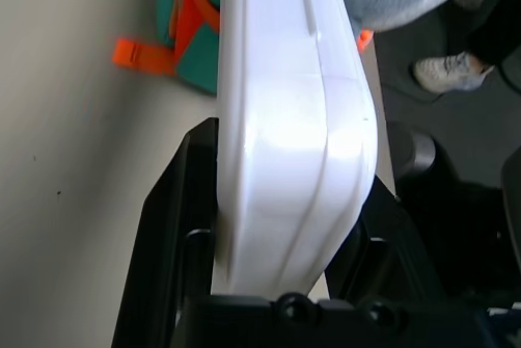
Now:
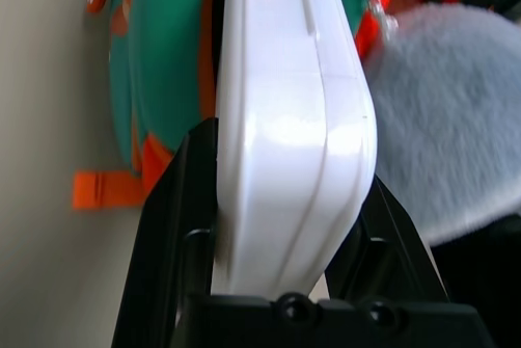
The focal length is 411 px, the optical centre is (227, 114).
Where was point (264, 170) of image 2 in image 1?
moved
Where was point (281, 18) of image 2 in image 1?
moved
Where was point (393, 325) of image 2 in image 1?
on the gripper
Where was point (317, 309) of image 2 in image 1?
on the gripper
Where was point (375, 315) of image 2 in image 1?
on the gripper
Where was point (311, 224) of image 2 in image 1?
on the gripper
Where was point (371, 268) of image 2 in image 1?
on the gripper
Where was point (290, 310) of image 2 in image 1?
on the gripper
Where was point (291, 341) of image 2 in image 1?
on the gripper
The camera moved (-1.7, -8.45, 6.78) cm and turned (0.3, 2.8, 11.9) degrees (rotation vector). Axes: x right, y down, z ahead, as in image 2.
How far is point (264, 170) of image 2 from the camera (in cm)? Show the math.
Match in image 1: it moved, so can't triangulate
Depth ≈ 7.4 cm
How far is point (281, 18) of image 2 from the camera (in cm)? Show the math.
Match in image 1: it moved, so can't triangulate
Depth ≈ 9.3 cm
